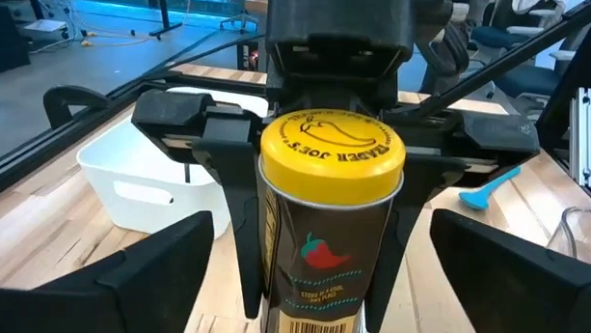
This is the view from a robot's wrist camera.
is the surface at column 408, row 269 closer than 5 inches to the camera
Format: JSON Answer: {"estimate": false}
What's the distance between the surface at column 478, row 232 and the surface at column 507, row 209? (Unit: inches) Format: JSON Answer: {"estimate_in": 14.7}
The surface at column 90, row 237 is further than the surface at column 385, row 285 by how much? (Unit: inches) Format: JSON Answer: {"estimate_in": 7.0}
